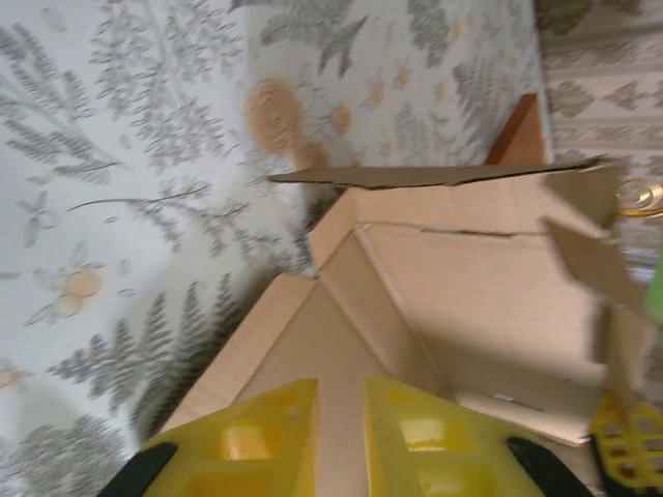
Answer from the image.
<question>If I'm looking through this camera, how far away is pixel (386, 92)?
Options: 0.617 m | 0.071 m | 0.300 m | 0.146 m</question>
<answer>0.300 m</answer>
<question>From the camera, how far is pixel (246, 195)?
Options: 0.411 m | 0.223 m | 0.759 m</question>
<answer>0.223 m</answer>
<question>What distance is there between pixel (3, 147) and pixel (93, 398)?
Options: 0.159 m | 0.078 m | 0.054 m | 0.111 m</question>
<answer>0.111 m</answer>
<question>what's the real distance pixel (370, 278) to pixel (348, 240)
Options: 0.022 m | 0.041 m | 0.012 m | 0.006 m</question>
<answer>0.041 m</answer>
